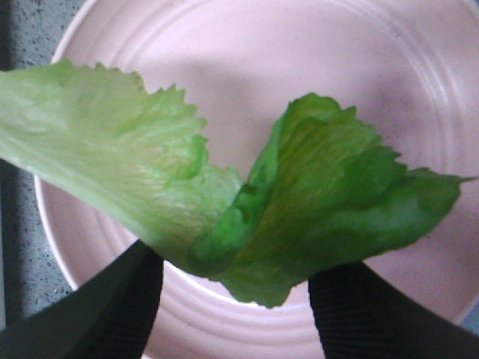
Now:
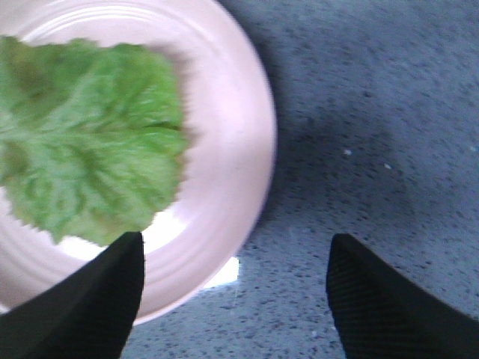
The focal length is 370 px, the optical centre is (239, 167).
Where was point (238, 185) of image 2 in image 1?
[428, 263]
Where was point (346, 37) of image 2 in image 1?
out of view
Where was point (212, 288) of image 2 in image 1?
out of view
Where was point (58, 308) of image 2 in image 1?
on the gripper
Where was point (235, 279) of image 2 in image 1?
out of view
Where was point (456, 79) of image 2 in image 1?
out of view
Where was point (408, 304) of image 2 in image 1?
on the gripper
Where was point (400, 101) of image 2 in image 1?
out of view
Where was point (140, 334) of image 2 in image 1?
out of view
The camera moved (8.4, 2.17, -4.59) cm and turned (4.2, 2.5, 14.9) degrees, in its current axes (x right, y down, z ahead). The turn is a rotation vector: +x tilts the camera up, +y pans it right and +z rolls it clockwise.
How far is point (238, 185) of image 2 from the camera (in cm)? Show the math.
Match in image 1: (428, 263)
Lens distortion: small
With the camera's turn undone = (428, 263) rotated by (-4.2, -2.5, -14.9) degrees = (433, 240)
Disparity in x = 433 − 238 = 195 px
Pixels from centre = 433 − 239 = 194 px
Depth = (focal length × move right − pixels from centre × move ahead) / disparity = (370 × 8.4 − 194 × (-4.59)) / 195 = (3108 − (-890.46)) / 195 = 3998.46 / 195 = 20.5 cm
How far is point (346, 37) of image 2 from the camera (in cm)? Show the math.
Match in image 1: out of view, so can't triangulate
Estimated depth ≈ 22.2 cm
